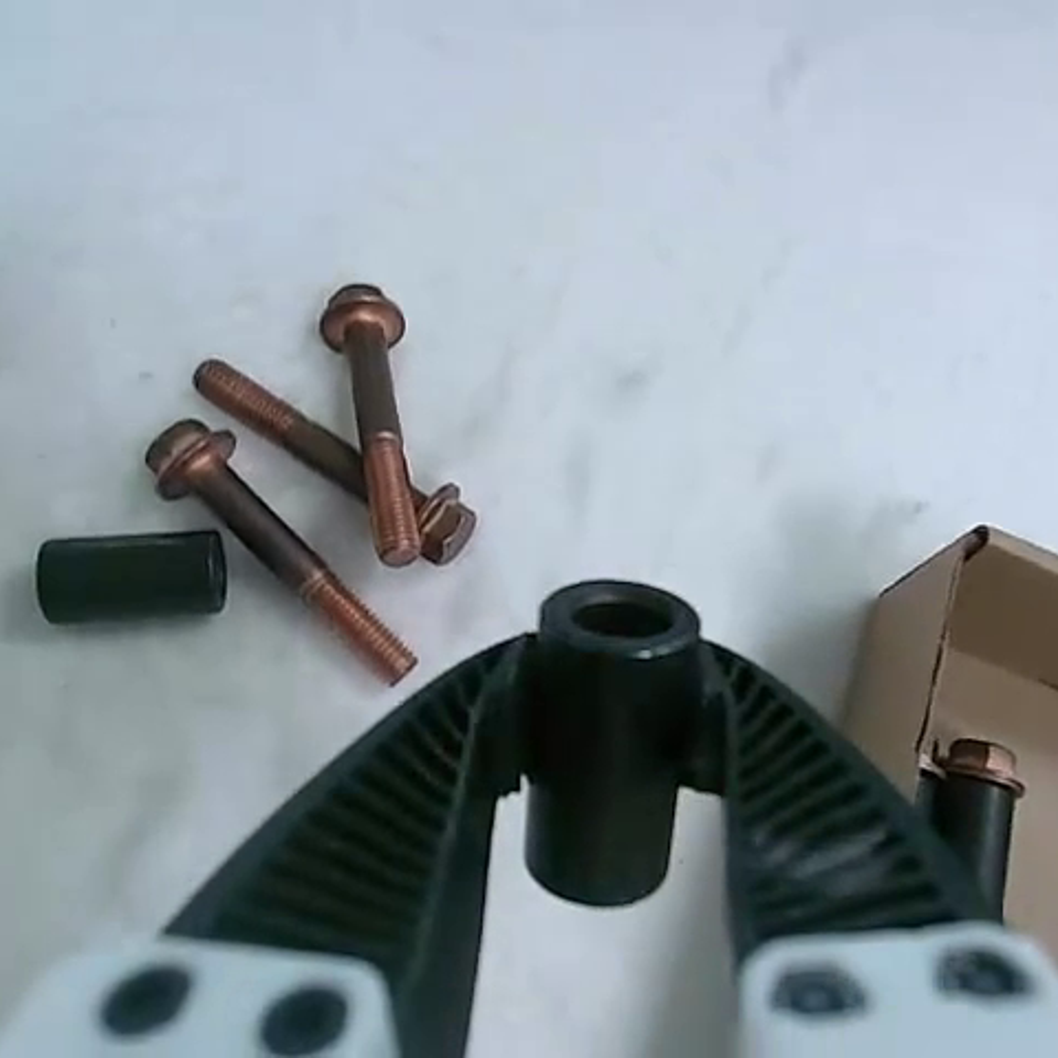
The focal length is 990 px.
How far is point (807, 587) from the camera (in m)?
0.27
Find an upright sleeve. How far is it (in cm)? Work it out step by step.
Pixel: (611, 761)
Edge pixels: (617, 905), (629, 583)
Apparent size = √((629 - 617)² + (905 - 583)²) = 322 px
Actual size ≈ 4.2 cm
Depth = focal length · actual size / apparent size = 990 · 4.2 / 322 = 12.9 cm
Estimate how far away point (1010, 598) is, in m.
0.24
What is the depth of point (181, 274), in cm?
25.0
